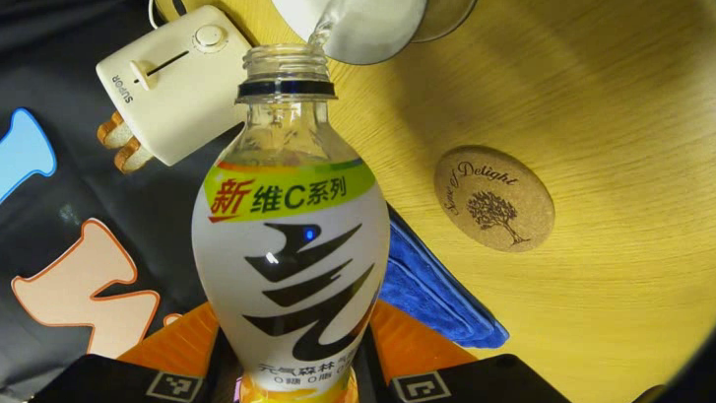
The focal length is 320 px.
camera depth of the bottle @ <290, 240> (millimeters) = 75
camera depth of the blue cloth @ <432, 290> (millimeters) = 372
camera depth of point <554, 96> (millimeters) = 122
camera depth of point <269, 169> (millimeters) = 79
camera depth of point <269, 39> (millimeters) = 277
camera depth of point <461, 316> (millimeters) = 362
